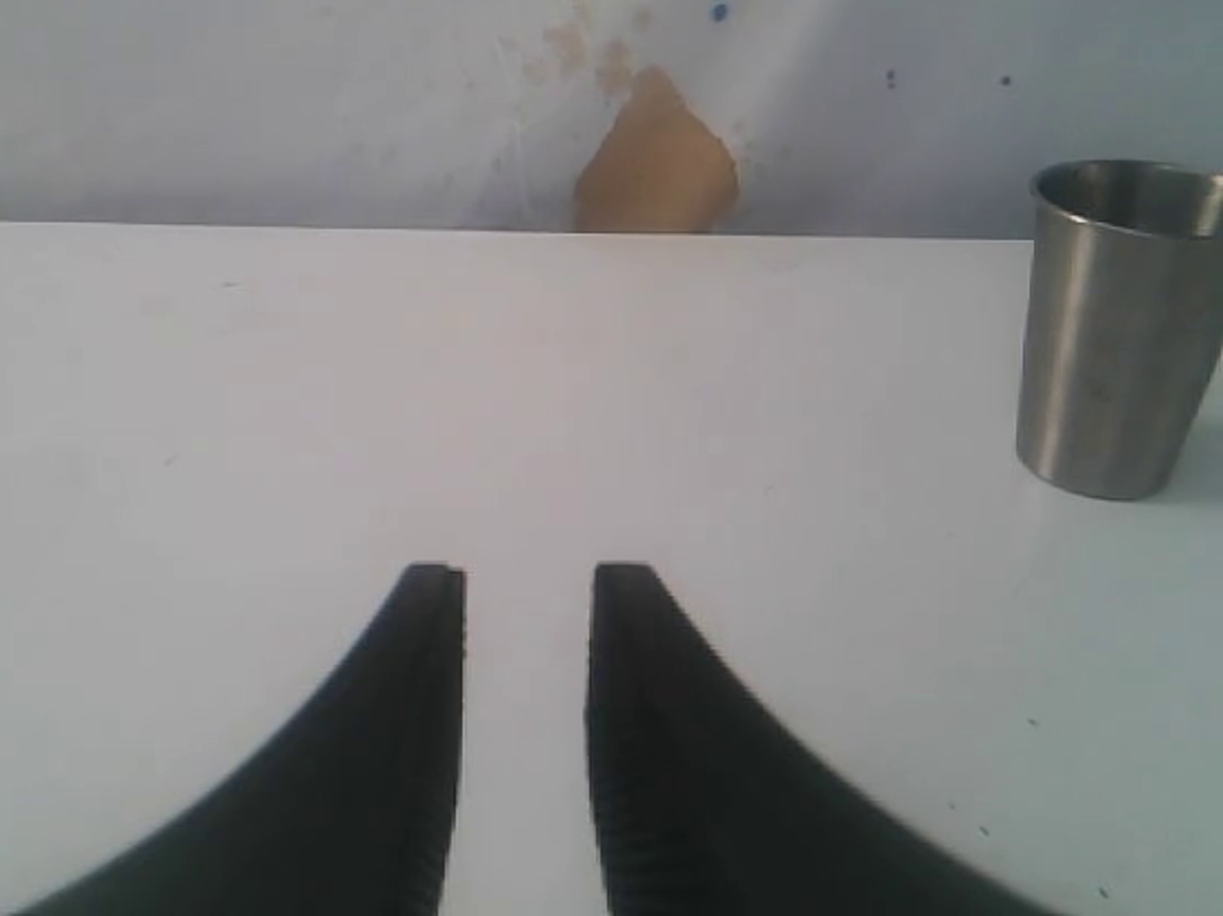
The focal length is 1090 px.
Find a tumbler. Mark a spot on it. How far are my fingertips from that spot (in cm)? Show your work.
Where the fingertips would meet: pixel (522, 624), depth ~ 12.0 cm
Tumbler: pixel (1117, 325), depth ~ 41.3 cm
Ahead = object depth - fingertip depth = 41.3 - 12.0 = 29.3 cm
Right of the fingertips ~ 22.6 cm
Down from the fingertips ~ -3.5 cm
Straight-line distance = sqrt(ahead**2 + right**2 + down**2) = sqrt(29.3**2 + 22.6**2 + (-3.5)**2) = 37.2 cm
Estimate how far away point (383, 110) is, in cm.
73.1
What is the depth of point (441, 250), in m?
0.704
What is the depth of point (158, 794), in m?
0.328
